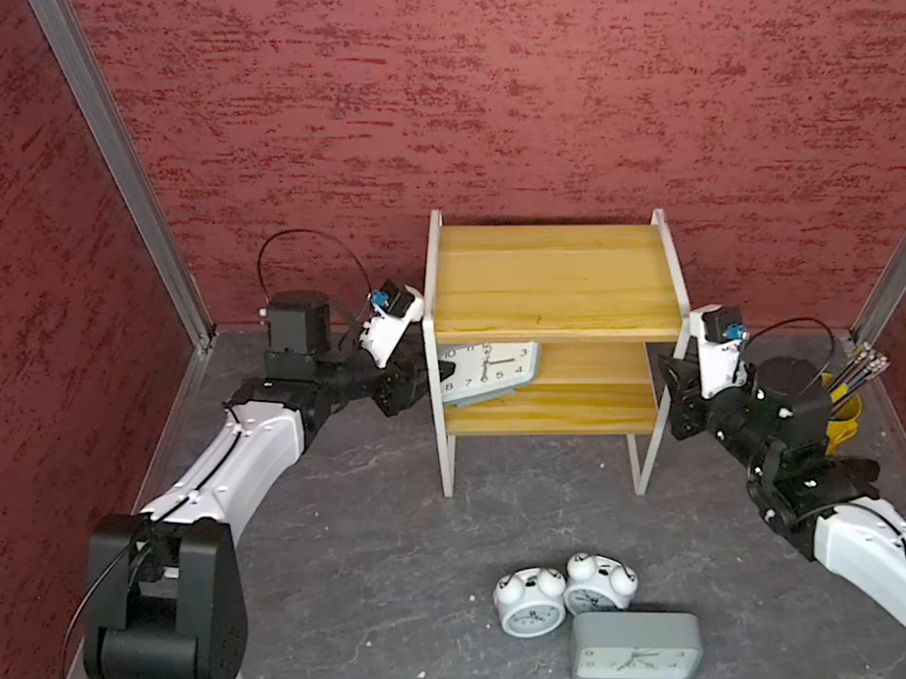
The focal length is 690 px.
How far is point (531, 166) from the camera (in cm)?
101.4
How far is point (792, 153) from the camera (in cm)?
99.9
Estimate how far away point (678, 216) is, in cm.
108.4
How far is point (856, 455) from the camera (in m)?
1.059
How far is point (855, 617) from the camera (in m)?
0.912
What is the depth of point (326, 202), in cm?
106.3
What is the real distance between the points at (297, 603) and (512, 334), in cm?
46.8
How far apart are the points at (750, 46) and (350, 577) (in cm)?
86.8
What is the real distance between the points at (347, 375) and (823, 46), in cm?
72.6
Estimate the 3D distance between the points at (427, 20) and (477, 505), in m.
0.645
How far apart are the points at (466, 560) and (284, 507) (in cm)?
27.8
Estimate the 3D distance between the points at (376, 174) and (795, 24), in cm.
58.8
